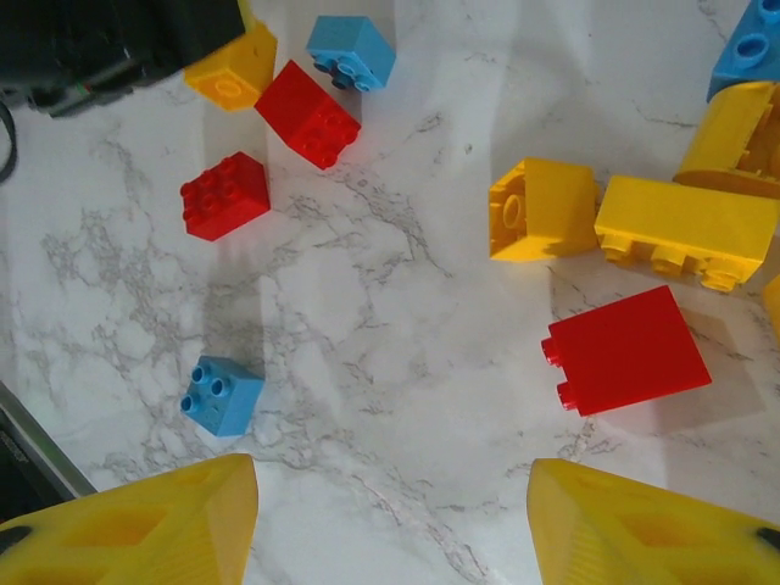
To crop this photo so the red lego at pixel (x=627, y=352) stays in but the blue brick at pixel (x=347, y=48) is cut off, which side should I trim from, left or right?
left

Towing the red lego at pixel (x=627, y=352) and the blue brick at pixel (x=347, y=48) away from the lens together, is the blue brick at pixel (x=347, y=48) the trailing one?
no

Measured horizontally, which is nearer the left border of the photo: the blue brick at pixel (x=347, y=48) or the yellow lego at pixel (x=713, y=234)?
the blue brick

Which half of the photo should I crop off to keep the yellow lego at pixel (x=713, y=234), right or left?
left

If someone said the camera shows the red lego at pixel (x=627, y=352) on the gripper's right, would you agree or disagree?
agree

